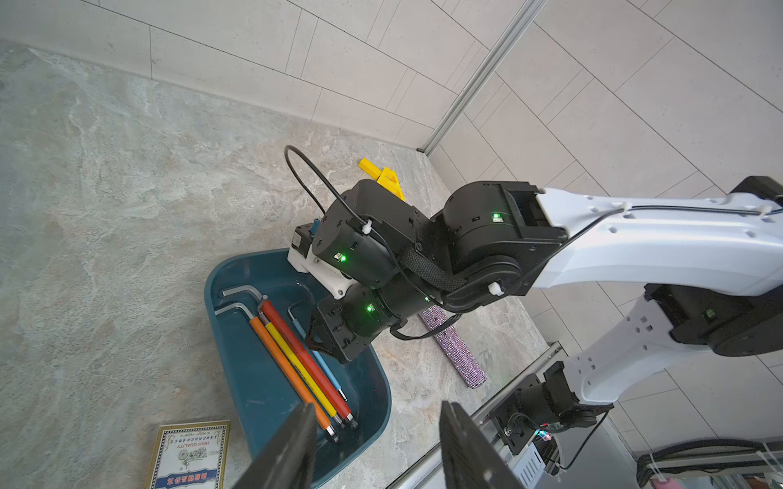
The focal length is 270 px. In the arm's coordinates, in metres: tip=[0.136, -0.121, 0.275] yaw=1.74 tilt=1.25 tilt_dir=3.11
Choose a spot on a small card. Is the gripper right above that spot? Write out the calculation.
Small card: pixel (189, 457)
Going straight down, the gripper lands at: (239, 476)
Gap right in the picture ~ -0.049 m
Gap up in the picture ~ 0.009 m
Picture right, in the arm's axes = (cos(yaw), sin(yaw)) = (cos(1.74), sin(1.74)) = (-0.168, 0.986)
Picture up, in the arm's axes = (-sin(yaw), cos(yaw)) = (-0.986, -0.168)
Move = gap right * picture right + gap up * picture up = -0.049 * (-0.168, 0.986) + 0.009 * (-0.986, -0.168) = (-0.001, -0.050) m
Target = tip + move = (0.136, -0.121) + (-0.001, -0.050) = (0.135, -0.171) m
Length of the move = sqrt((-0.001)**2 + (-0.050)**2) = 0.050 m
Lined up (within 0.02 m)? 0.050 >= 0.02, so no
